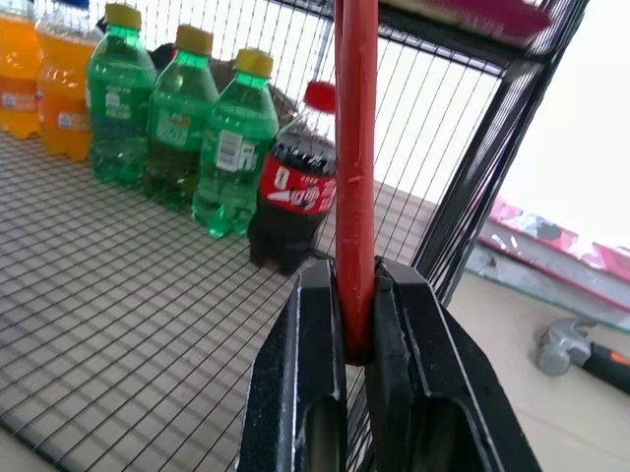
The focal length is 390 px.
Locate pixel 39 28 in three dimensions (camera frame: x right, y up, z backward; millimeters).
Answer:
(-249, 190, -355)

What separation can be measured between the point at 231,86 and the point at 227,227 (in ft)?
0.43

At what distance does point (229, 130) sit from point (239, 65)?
0.05 m

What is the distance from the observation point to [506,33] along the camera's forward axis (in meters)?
0.12

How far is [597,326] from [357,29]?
0.52 metres

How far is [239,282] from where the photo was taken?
329mm

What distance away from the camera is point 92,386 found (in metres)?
0.21

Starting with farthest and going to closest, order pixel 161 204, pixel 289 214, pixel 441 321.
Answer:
pixel 161 204 → pixel 289 214 → pixel 441 321

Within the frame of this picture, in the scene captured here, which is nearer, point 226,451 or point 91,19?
point 226,451

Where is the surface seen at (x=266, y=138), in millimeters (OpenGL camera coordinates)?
(-38, 84, -338)

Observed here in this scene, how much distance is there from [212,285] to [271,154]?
11.5cm

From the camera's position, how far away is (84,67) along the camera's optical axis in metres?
0.37

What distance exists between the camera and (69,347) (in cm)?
22.8

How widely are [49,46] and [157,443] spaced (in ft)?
1.21

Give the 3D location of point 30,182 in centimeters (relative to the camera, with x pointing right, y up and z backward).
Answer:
(-26.6, 4.9, -36.5)

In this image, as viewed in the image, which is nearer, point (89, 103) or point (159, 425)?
point (159, 425)

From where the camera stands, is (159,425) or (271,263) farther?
(271,263)

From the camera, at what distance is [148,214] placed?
37.7 centimetres

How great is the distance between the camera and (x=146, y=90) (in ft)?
1.16

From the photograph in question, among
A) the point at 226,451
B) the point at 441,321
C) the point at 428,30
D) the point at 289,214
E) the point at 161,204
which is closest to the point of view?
the point at 441,321

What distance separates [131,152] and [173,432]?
279mm

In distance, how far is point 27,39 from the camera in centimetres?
37.6

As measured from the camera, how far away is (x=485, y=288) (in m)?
0.47
